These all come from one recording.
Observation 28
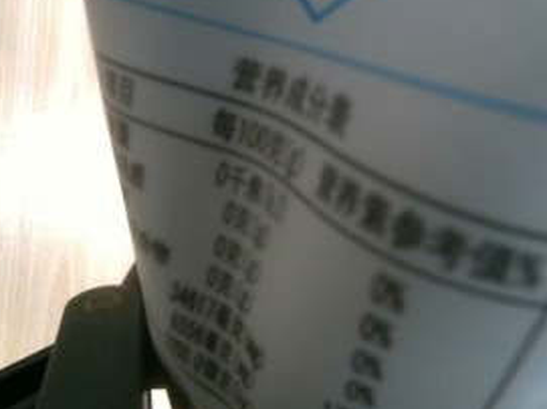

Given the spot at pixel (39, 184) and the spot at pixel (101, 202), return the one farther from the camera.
spot at pixel (101, 202)

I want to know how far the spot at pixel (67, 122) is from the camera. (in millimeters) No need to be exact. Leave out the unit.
215

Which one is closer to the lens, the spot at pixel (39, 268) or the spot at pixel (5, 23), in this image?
spot at pixel (5, 23)

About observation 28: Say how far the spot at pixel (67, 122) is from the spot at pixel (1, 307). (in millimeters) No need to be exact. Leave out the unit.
92

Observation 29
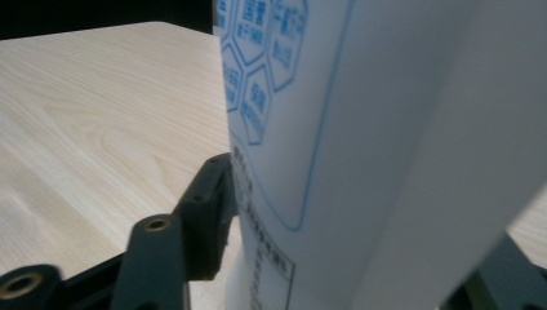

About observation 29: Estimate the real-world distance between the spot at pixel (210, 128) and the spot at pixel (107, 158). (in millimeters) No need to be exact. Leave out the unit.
95

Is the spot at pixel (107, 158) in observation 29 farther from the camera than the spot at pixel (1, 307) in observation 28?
yes

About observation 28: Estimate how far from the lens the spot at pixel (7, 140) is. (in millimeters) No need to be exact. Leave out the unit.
175

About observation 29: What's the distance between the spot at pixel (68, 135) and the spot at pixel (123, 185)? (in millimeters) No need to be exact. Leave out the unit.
105

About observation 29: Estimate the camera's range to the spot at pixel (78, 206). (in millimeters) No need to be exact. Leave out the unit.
194

